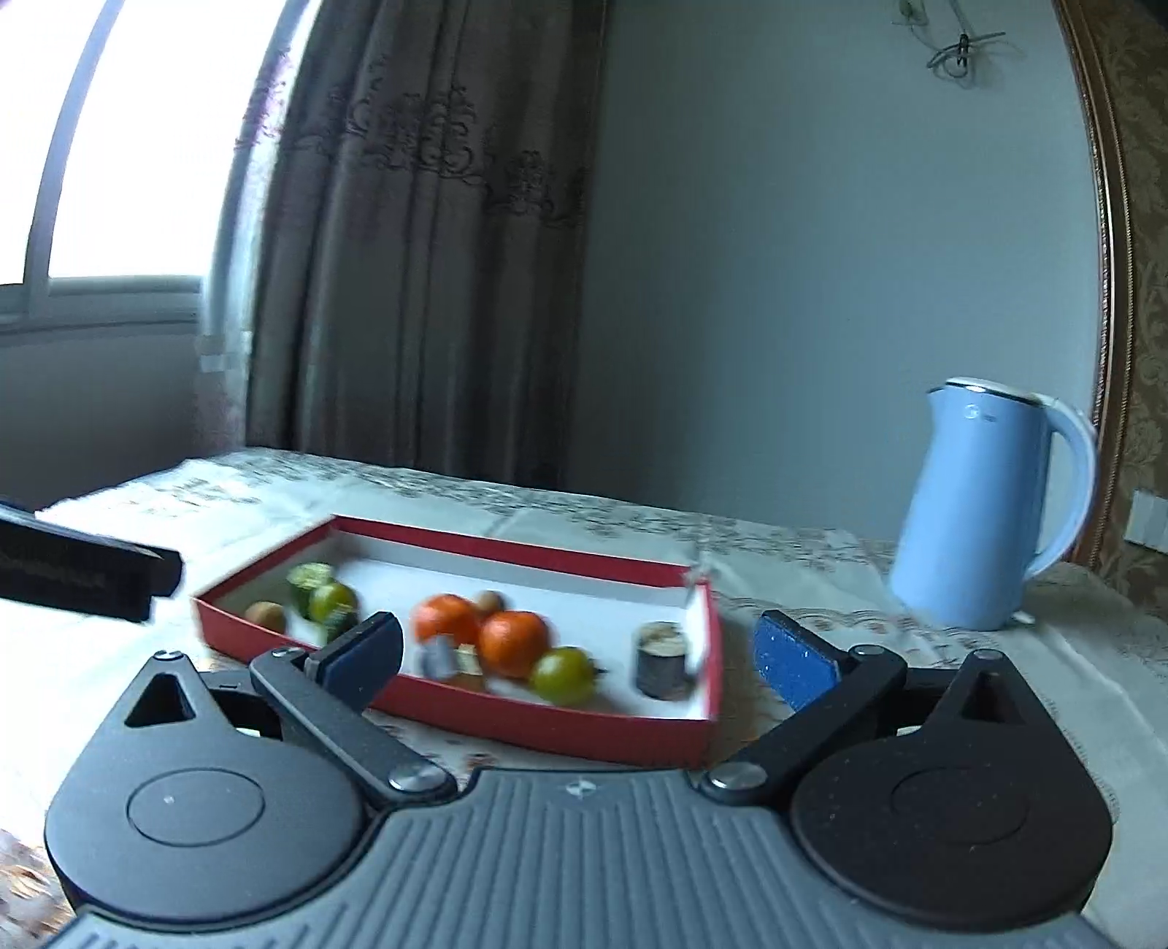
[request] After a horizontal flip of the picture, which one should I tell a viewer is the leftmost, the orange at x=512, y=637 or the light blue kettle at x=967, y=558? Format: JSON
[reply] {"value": "the light blue kettle"}
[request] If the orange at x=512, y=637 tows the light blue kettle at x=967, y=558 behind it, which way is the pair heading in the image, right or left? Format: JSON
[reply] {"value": "left"}
